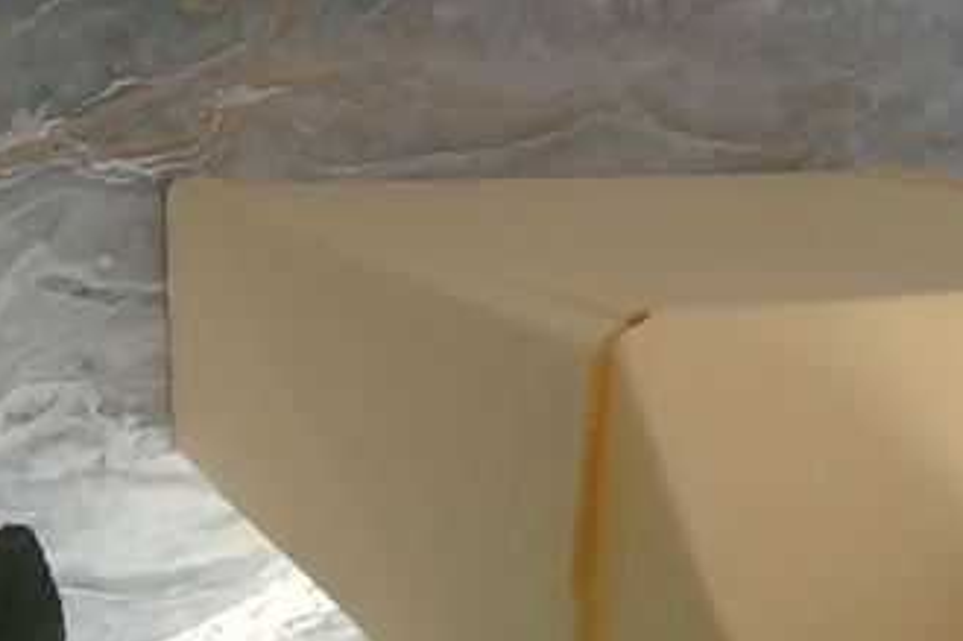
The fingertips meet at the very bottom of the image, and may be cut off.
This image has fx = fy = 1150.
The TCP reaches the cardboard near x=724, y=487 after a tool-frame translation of 0.5 in to the right, 0.5 in up and 0.0 in forward.
